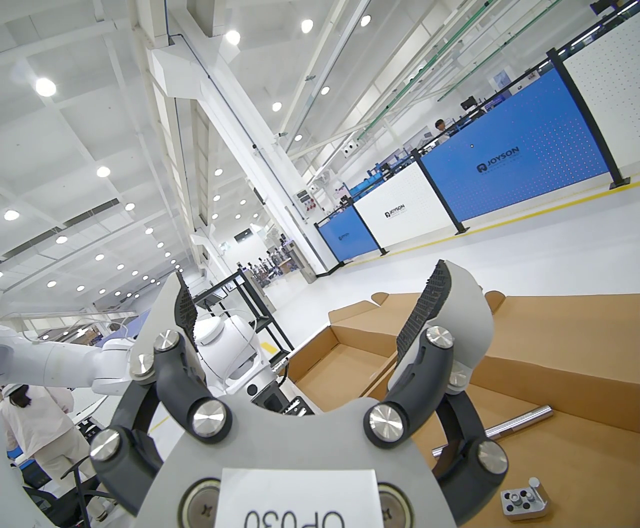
> I want to know how far the spot at pixel (279, 186) is from the camera. Roughly is fine.
3.2 m
> I want to know how far the rod at (500, 430) is from the camera. Roughly is fine.
0.3 m
> I want to know how far the spot at pixel (478, 153) is from the camera. Roughly is fine.
2.2 m
> I want to know how far the spot at pixel (531, 124) is from the camera. Roughly is fine.
1.8 m
> I want to know how far the spot at pixel (83, 76) is from the camera. Roughly is fine.
2.5 m
> I want to know how far the spot at pixel (517, 173) is from the camera. Roughly is fine.
2.1 m
> Is the spot at pixel (199, 93) located more distant from the camera compared to the spot at pixel (421, 446)? True or false?
true
